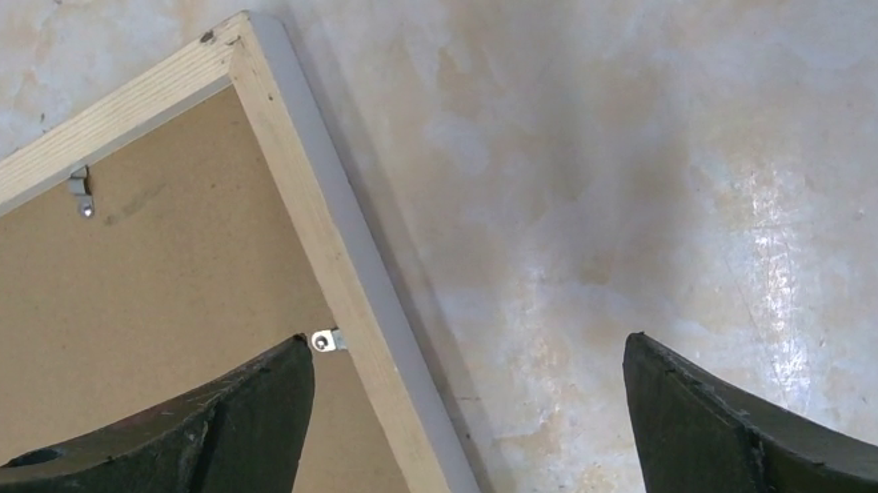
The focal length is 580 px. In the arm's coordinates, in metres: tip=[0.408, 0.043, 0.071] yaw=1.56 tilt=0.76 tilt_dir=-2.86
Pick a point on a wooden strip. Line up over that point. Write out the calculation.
Wooden strip: at (269, 83)
Where the gripper would land: (512, 305)
Error right in the image ≈ -0.075 m
Error up in the image ≈ 0.073 m
Image right, in the arm's axes = (cos(yaw), sin(yaw)) = (cos(1.56), sin(1.56)) = (0.011, 1.000)
Image up, in the arm's axes = (-sin(yaw), cos(yaw)) = (-1.000, 0.011)
Move = error right × image right + error up × image up = -0.075 × (0.011, 1.000) + 0.073 × (-1.000, 0.011) = (-0.074, -0.074) m
Target = tip + move = (0.408, 0.043) + (-0.074, -0.074) = (0.334, -0.031) m
Length of the move = √((-0.074)² + (-0.074)²) = 0.105 m
Lined up before moving (within 0.02 m)? 0.105 ≥ 0.02, so no
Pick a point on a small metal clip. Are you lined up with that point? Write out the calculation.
Small metal clip: at (77, 180)
Where the gripper would land: (512, 305)
Error right in the image ≈ -0.169 m
Error up in the image ≈ 0.042 m
Image right, in the arm's axes = (cos(yaw), sin(yaw)) = (cos(1.56), sin(1.56)) = (0.011, 1.000)
Image up, in the arm's axes = (-sin(yaw), cos(yaw)) = (-1.000, 0.011)
Move = error right × image right + error up × image up = -0.169 × (0.011, 1.000) + 0.042 × (-1.000, 0.011) = (-0.044, -0.169) m
Target = tip + move = (0.408, 0.043) + (-0.044, -0.169) = (0.364, -0.126) m
Length of the move = √((-0.044)² + (-0.169)²) = 0.175 m
Lined up (within 0.02 m)? 0.175 ≥ 0.02, so no
